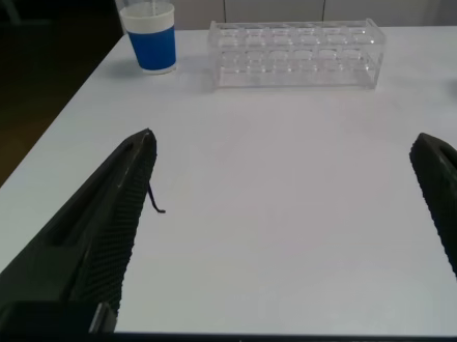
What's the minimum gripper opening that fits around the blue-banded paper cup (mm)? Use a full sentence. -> The width of the blue-banded paper cup is 65 mm.
